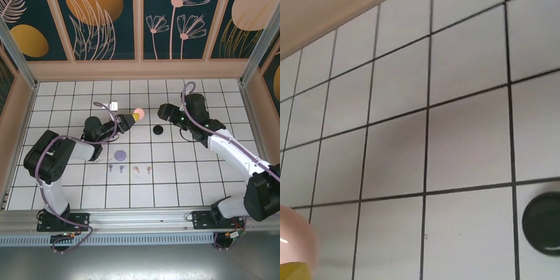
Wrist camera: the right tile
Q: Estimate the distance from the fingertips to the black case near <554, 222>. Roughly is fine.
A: Roughly 18 centimetres
